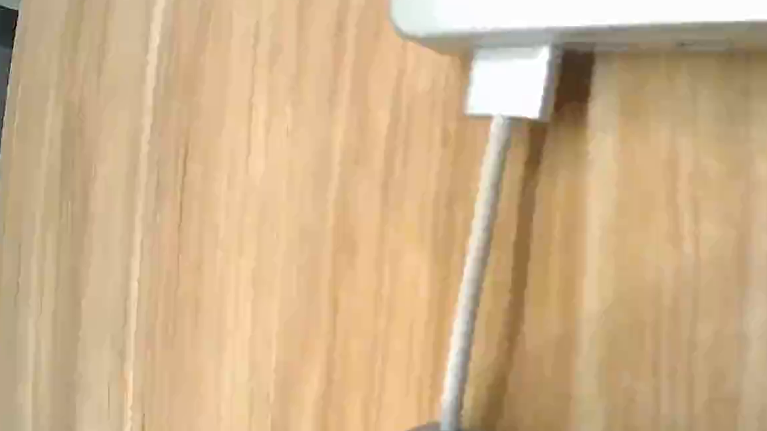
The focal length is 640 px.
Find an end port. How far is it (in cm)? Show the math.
Position in the image: (512, 49)
Edge pixels: (512, 119), (514, 47)
Size in the image = sqrt((514 - 512)^2 + (119 - 47)^2) = 72 px
True size: about 1.2 cm
Distance = focal length * true size / size in the image = 640 * 1.2 / 72 = 10.7 cm
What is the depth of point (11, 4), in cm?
148.2
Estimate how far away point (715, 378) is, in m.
0.09
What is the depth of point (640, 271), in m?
0.10
